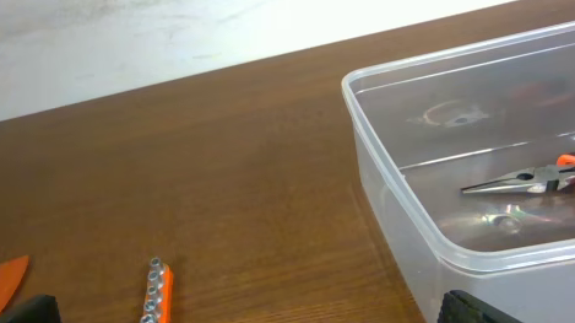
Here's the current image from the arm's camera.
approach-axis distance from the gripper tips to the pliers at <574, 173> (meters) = 0.192
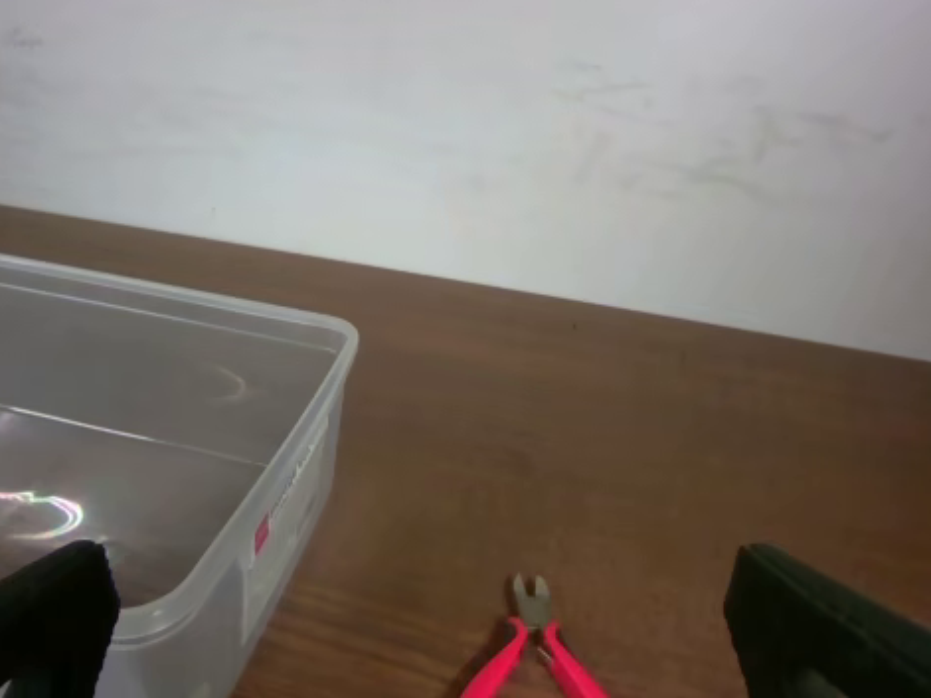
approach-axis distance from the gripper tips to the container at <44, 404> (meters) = 0.259
